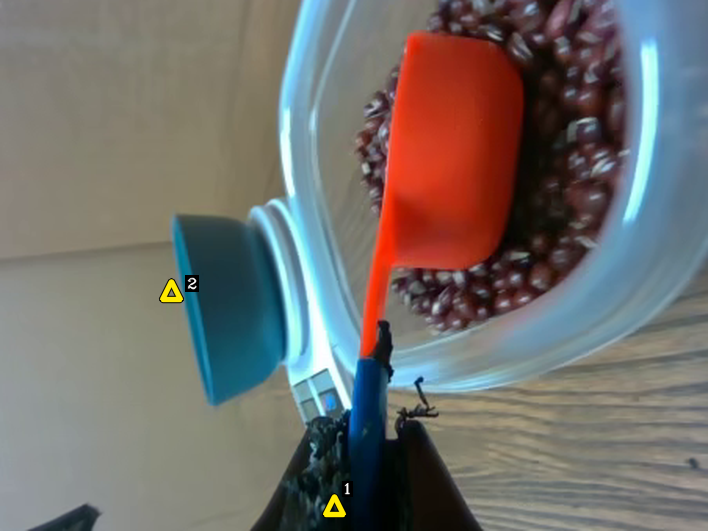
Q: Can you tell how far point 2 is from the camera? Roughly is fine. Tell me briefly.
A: In camera coordinates, point 2 has a depth of 1173 millimetres.
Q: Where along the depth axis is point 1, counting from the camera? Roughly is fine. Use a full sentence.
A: From where the picture was taken, point 1 is about 63 millimetres away.
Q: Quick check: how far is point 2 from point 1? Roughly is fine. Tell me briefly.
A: distance from point 2 to point 1 is roughly 1183 millimetres
